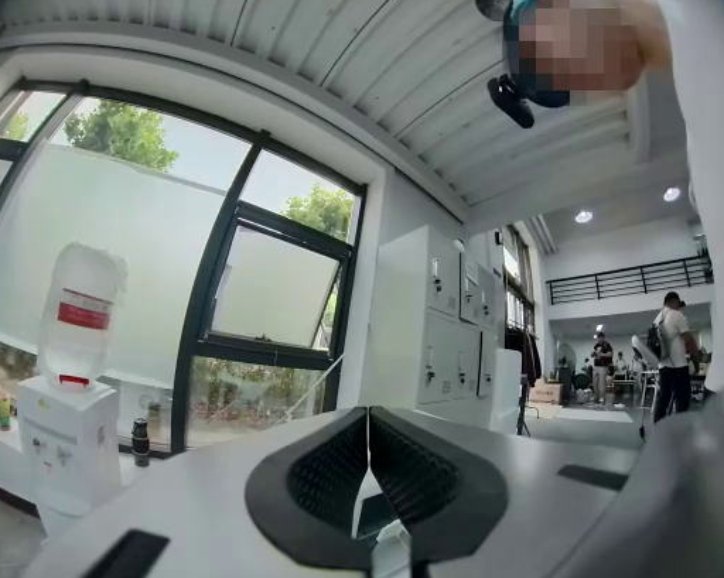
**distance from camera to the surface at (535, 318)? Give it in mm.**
about 5215 mm

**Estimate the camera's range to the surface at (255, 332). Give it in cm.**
about 138.7 cm

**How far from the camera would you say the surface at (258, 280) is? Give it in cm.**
about 138.1 cm

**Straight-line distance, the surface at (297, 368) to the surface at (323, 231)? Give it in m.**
about 1.023 m

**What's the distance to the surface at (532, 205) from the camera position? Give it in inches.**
about 68.0 in

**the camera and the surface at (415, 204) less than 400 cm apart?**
yes

